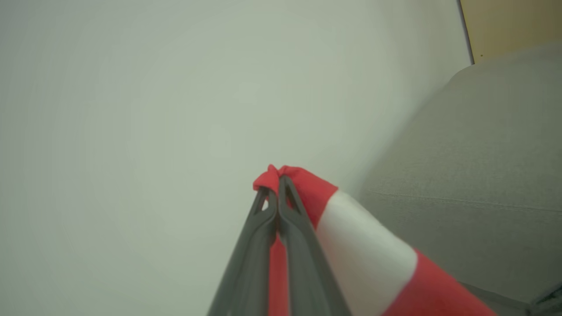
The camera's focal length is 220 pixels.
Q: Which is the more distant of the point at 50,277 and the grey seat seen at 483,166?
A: The grey seat seen at 483,166.
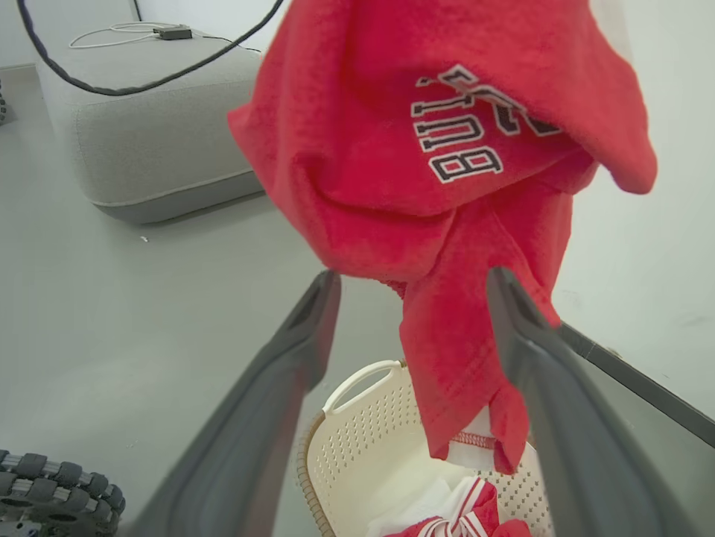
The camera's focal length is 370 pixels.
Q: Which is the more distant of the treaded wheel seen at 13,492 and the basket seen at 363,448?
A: The basket.
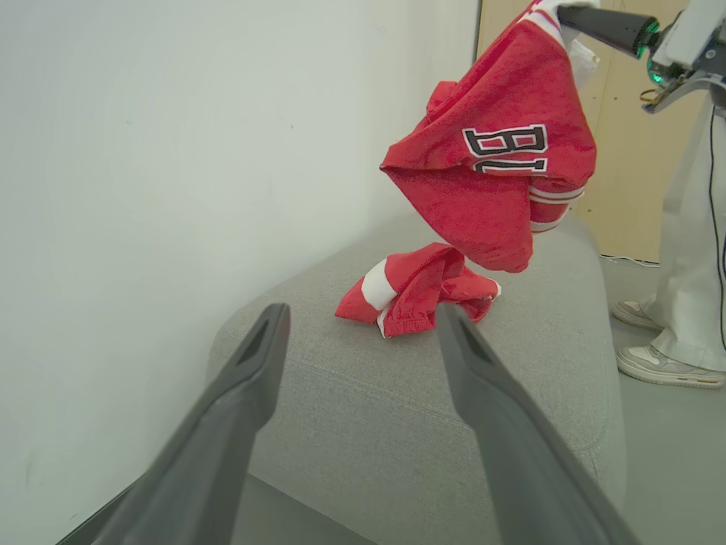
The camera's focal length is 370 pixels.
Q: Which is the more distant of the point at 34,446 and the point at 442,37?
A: The point at 442,37.
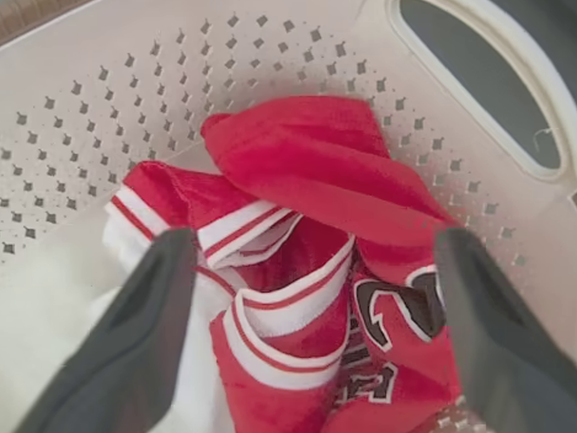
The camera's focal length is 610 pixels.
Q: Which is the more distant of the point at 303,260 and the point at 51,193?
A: The point at 51,193.
